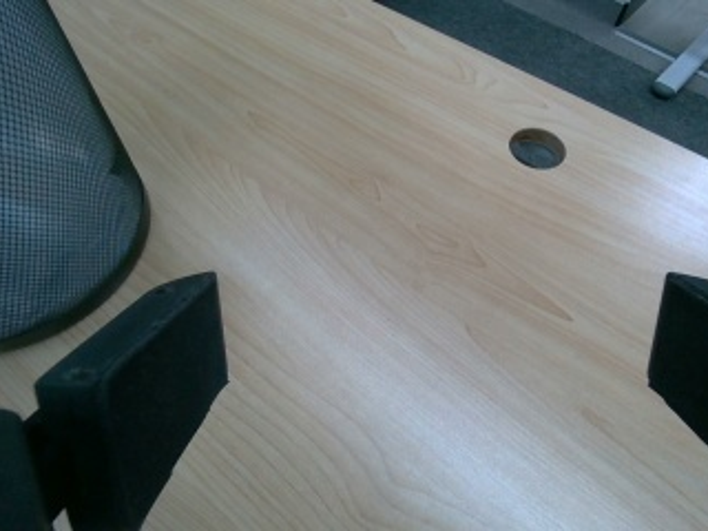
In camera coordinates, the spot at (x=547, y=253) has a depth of 357 millimetres.
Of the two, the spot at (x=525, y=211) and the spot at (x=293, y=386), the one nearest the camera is the spot at (x=293, y=386).
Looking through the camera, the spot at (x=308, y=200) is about 392 millimetres away.
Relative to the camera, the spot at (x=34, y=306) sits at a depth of 320 millimetres.
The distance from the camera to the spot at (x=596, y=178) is 394 millimetres.
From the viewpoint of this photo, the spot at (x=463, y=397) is 304 millimetres away.
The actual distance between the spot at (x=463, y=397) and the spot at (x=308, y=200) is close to 195 millimetres.
